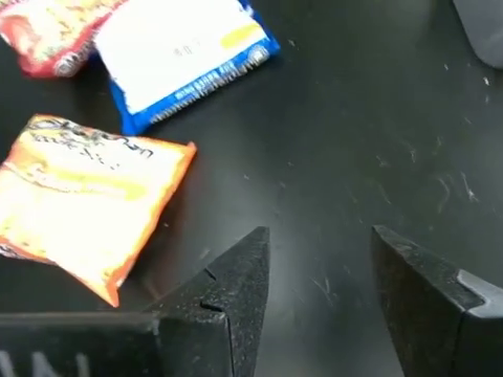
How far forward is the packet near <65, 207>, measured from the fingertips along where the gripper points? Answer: 10.0 cm
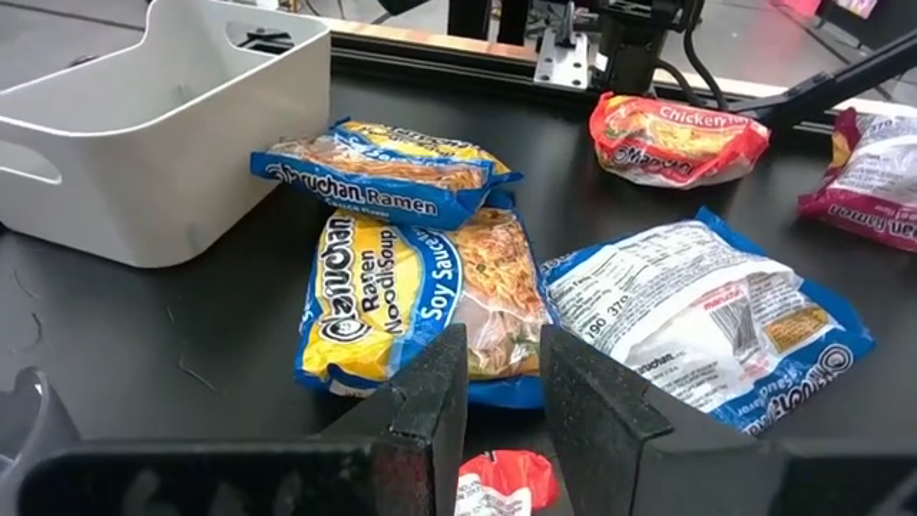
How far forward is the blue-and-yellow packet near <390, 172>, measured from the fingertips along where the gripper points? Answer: 14.8 cm
